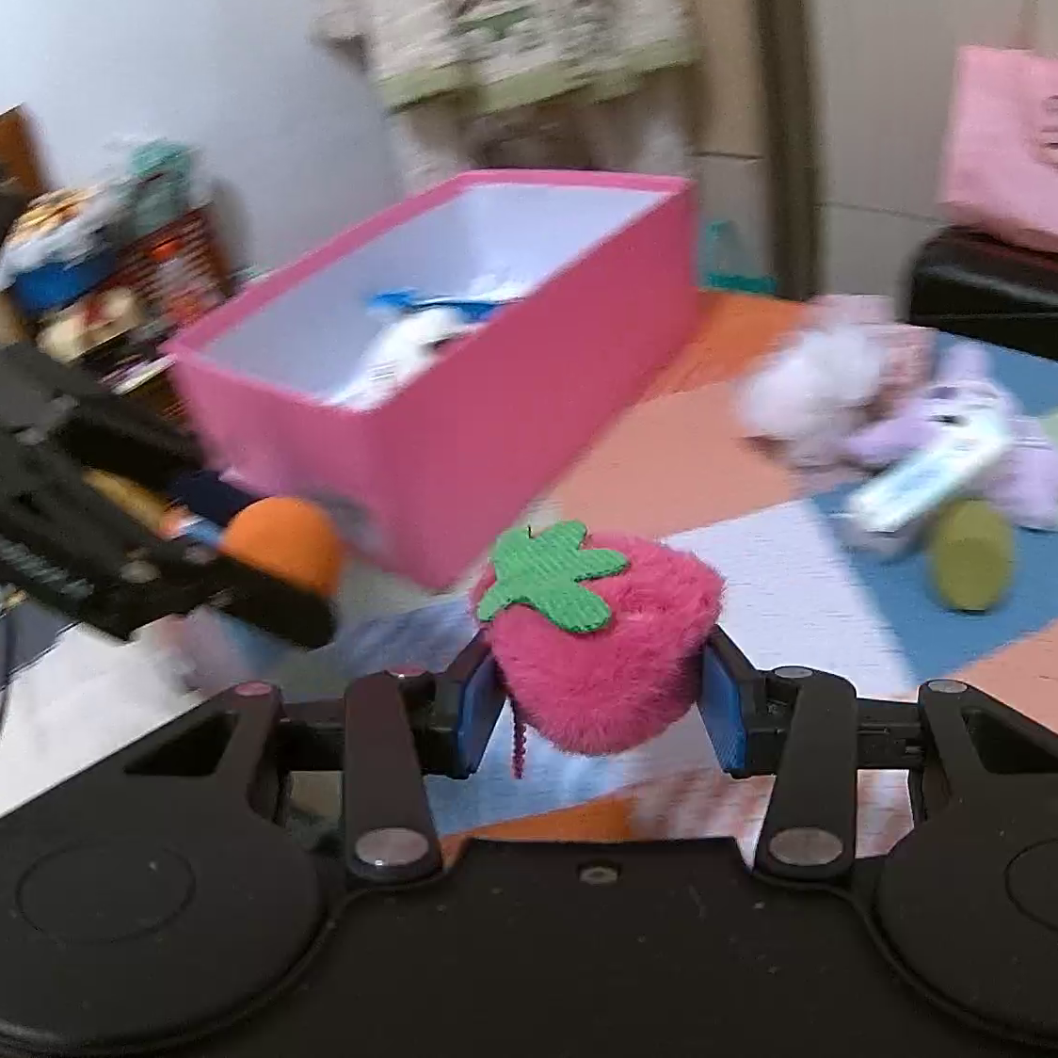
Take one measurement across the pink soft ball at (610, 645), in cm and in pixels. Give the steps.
Actual size ~ 4.4 cm
Opposite edges: (524, 720), (705, 564)
Size in the image = sqrt((705 - 524)**2 + (720 - 564)**2) = 239 px
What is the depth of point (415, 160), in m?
0.975
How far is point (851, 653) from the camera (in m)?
0.268
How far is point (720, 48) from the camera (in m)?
1.089
